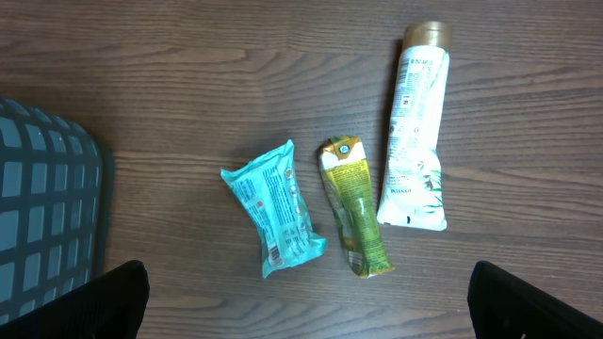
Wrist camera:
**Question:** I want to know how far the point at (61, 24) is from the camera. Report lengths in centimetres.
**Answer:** 35.4 cm.

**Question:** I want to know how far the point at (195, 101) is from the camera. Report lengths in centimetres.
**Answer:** 35.0 cm.

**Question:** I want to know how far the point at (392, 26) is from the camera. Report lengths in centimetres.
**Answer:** 34.5 cm.

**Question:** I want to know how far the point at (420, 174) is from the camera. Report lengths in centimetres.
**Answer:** 30.1 cm.

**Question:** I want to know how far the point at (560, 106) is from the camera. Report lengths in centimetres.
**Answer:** 34.1 cm.

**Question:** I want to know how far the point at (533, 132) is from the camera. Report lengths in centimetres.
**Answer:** 34.1 cm.

